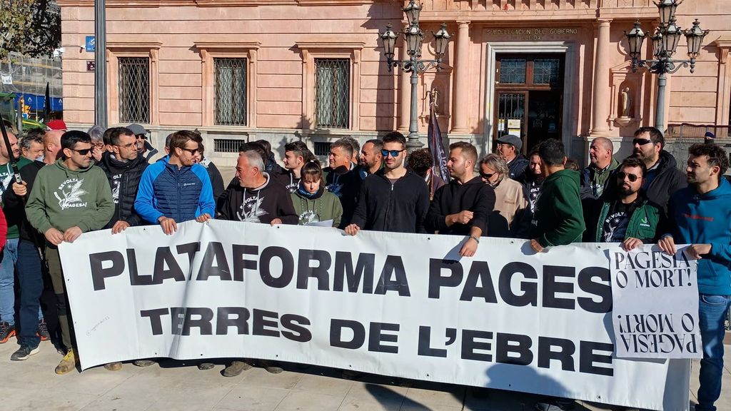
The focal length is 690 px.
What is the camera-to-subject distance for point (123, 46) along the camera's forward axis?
23609mm

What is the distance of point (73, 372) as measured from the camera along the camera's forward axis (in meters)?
5.66

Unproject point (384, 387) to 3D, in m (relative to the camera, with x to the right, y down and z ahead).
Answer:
(0.15, 1.42, 5.39)

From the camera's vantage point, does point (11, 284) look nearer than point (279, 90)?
Yes

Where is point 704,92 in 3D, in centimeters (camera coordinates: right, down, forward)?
(988, -330, 2019)

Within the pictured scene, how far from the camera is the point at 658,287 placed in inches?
187

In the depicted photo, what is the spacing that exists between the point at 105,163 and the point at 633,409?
501cm

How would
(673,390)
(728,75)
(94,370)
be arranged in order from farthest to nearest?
(728,75), (94,370), (673,390)

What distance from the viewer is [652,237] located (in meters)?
4.99

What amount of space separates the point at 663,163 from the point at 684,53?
1593cm

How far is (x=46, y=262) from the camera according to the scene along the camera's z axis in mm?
5785

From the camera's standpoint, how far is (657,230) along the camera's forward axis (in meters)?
5.02

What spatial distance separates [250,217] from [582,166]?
16.3 meters

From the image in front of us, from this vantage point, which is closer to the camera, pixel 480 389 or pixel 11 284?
pixel 480 389

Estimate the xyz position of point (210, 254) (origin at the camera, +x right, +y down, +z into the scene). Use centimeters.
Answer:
(-125, 39, 559)

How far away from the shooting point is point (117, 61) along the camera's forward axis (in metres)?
24.0

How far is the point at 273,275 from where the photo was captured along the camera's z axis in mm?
5504

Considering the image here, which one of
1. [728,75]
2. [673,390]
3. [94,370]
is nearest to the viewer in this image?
[673,390]

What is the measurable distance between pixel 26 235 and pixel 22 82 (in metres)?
49.1

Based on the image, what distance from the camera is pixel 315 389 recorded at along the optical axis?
209 inches

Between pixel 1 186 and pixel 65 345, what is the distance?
164 centimetres

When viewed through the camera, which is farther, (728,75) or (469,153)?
(728,75)

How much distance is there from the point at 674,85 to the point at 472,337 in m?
17.9
